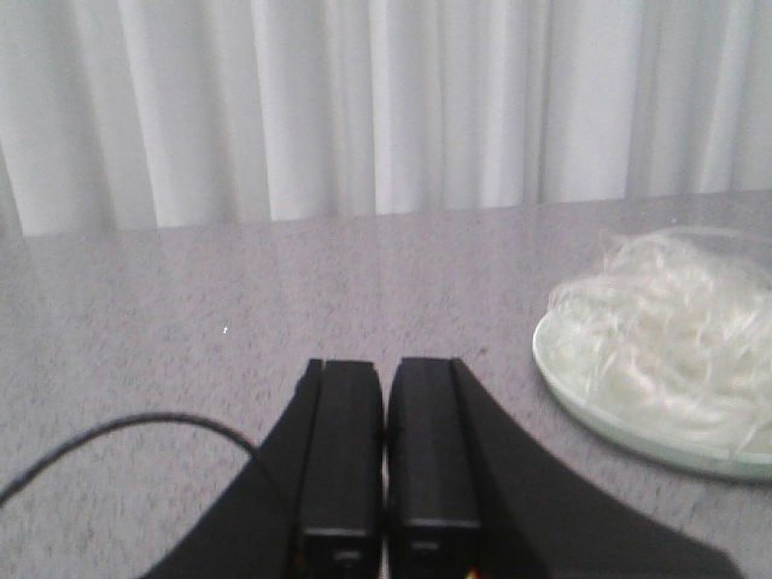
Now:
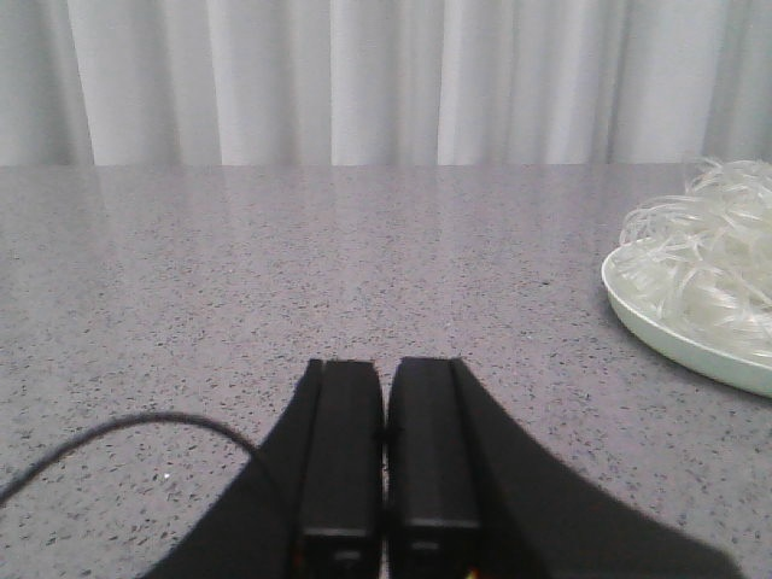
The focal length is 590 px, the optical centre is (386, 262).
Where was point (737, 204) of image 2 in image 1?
[650, 284]
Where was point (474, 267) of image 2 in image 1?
[414, 337]
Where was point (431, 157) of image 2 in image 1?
[370, 205]
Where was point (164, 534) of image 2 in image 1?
out of view
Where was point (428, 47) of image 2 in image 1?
[360, 101]
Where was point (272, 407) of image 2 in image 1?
hidden
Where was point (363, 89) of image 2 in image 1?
[298, 144]
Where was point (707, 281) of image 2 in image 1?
[627, 361]
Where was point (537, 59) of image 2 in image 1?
[465, 108]
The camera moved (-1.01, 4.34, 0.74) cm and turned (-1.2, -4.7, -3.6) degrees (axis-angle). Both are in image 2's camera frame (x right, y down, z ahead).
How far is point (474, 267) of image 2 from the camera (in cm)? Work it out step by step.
In image 1: (414, 337)
Lens distortion: small
Corrected for the turn = (414, 337) rotated by (1.2, 4.7, 3.6) degrees = (458, 328)
Shift in y = 328 - 267 = 61 px
Pixels from centre = 328 - 262 = 66 px
Depth = (focal length × move down - pixels from centre × move ahead) / shift = (590 × 4.34 - 66 × 0.74) / 61 = (2560.6 - 48.84) / 61 = 2511.76 / 61 = 41.2 cm
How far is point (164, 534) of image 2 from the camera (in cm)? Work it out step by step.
In image 1: out of view, so can't triangulate
Depth ≈ 20.0 cm
